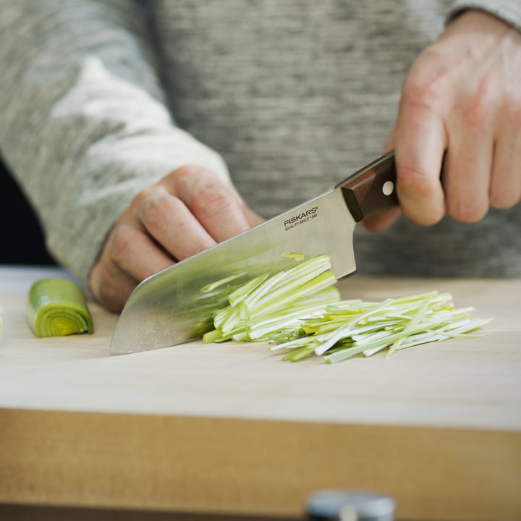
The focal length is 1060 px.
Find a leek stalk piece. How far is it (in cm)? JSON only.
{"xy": [57, 309], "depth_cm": 61.8}
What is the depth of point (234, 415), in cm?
48.4
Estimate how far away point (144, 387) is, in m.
0.518
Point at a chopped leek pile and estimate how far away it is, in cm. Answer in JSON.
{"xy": [333, 320], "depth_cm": 59.4}
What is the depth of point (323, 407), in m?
0.492
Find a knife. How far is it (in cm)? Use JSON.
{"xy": [250, 258], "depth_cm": 61.3}
